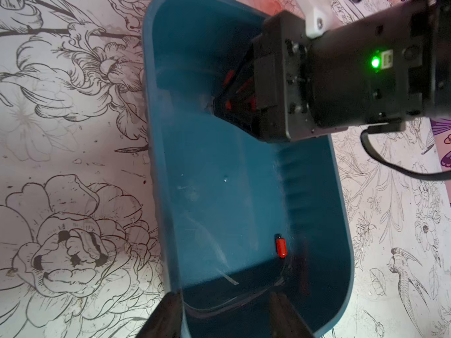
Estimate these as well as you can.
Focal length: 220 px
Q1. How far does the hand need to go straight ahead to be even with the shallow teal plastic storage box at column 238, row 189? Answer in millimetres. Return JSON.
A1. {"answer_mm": 122}

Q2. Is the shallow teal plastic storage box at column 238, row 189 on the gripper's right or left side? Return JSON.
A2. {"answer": "right"}

